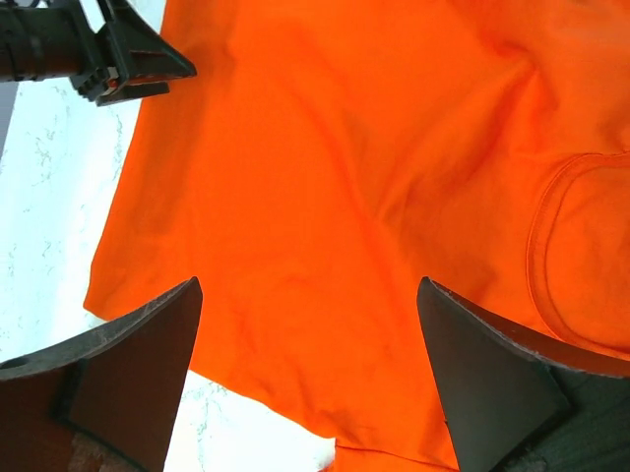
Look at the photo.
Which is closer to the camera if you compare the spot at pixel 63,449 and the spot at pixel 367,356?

Depth-wise, of the spot at pixel 63,449 and the spot at pixel 367,356, the nearer is the spot at pixel 63,449.

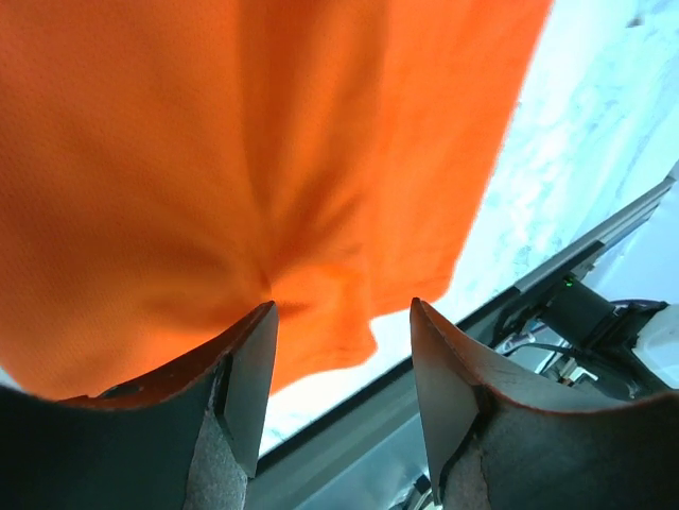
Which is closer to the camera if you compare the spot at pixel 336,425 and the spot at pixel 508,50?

Depth-wise, of the spot at pixel 336,425 and the spot at pixel 508,50, the nearer is the spot at pixel 508,50.

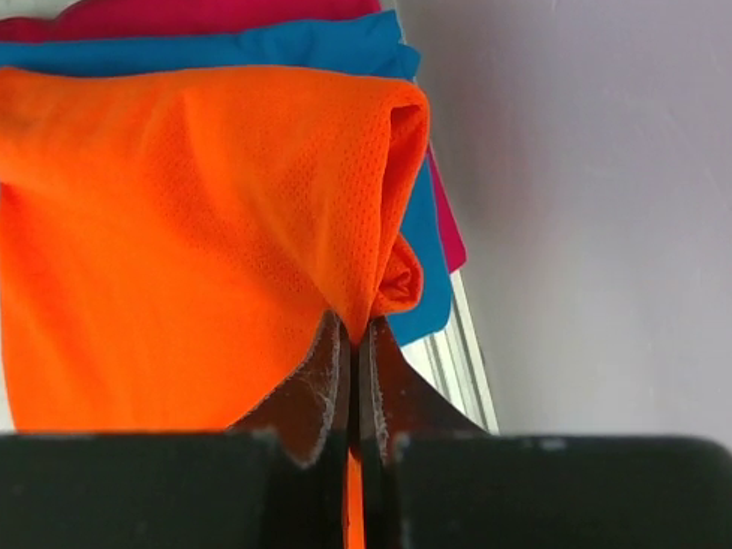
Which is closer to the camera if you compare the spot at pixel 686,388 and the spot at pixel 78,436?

Depth-wise, of the spot at pixel 686,388 and the spot at pixel 78,436, the nearer is the spot at pixel 78,436.

